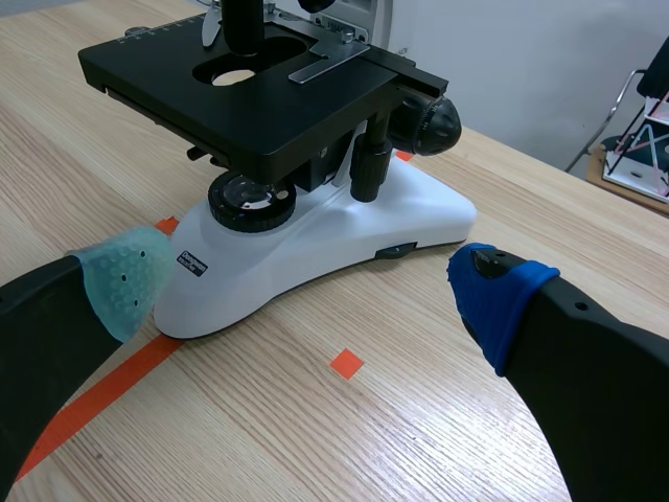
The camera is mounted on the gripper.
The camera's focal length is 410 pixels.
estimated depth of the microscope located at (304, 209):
0.32 metres.
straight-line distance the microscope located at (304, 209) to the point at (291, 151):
0.14 metres.
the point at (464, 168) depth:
0.51 metres.
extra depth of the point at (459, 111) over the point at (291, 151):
1.17 metres.
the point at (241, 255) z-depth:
0.30 metres.
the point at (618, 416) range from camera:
0.07 metres.
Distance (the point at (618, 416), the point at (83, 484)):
0.29 metres.
